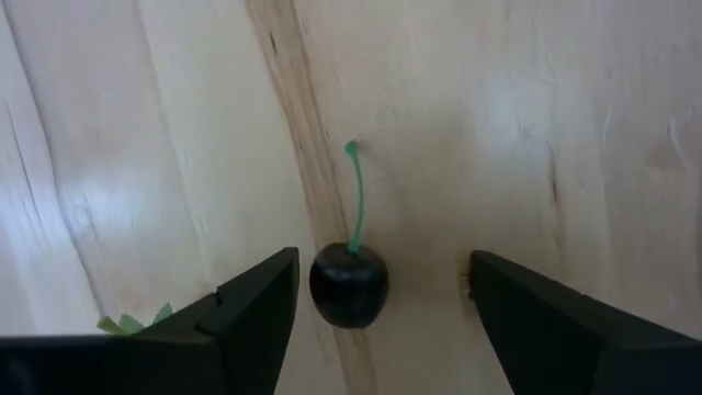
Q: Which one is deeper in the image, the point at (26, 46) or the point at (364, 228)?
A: point at (26, 46)
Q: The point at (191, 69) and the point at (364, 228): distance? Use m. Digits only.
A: 0.080
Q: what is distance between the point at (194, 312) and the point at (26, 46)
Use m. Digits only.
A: 0.142
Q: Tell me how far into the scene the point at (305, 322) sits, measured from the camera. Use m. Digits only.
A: 0.123
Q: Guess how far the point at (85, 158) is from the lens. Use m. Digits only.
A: 0.136
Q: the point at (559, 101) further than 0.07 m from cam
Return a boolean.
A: True
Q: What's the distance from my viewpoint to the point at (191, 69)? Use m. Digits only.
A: 0.120
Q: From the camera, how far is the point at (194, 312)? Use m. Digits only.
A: 0.066
